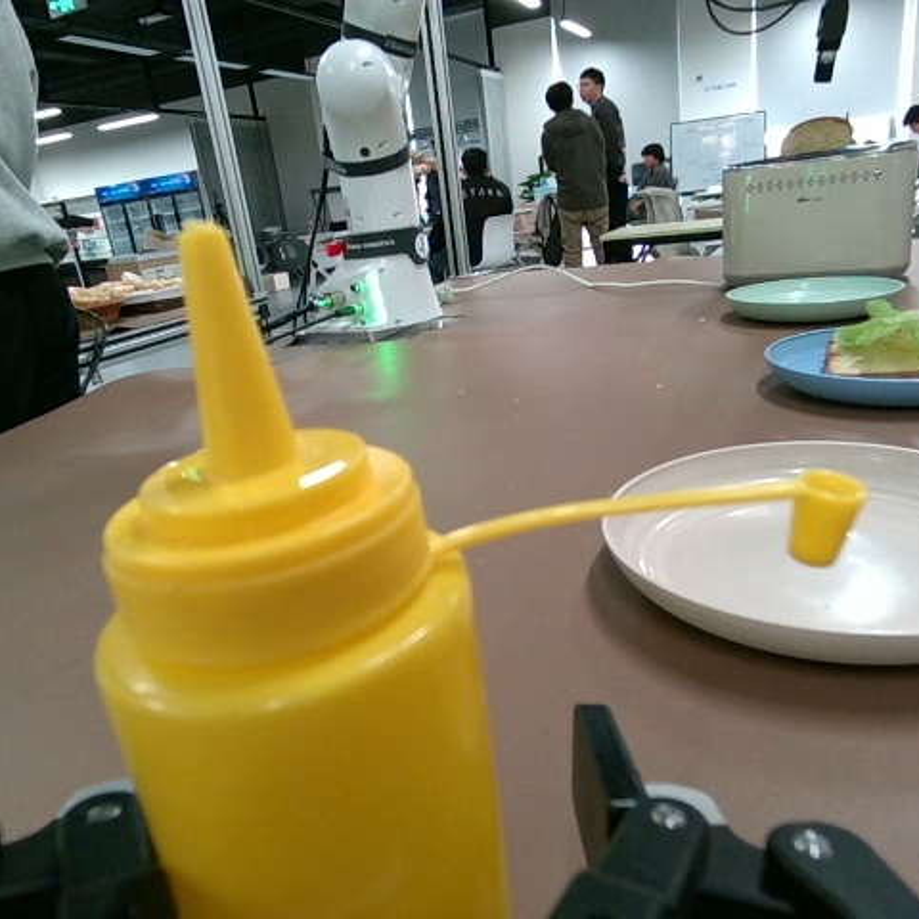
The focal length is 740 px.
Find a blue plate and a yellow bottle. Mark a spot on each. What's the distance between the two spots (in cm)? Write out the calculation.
Blue plate: at (881, 391), depth ≈ 51.7 cm
Yellow bottle: at (290, 674), depth ≈ 7.9 cm
Offset across the image ≈ 32.1 cm
Depth offset = 51.7 − 7.9 = 43.8 cm
Distance = √(offset across the image² + depth offset²) = √(32.1² + 43.8²) = 54.3 cm
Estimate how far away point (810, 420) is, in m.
0.533
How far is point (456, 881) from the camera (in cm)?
9.8
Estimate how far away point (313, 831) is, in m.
0.083
